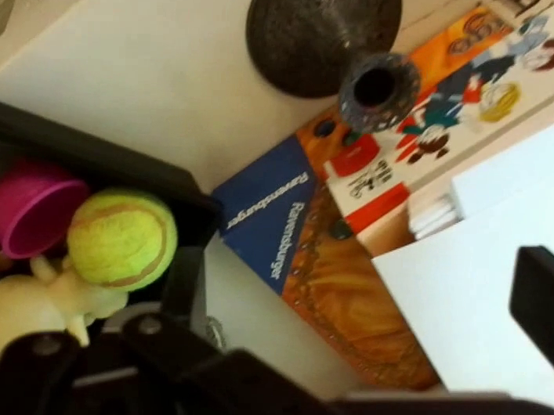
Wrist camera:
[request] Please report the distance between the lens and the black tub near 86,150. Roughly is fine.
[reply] approx. 12 inches
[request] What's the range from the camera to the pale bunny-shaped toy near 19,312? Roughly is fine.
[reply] approx. 14 inches
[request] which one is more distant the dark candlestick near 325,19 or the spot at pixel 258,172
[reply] the spot at pixel 258,172
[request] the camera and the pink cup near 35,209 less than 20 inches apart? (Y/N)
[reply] Y
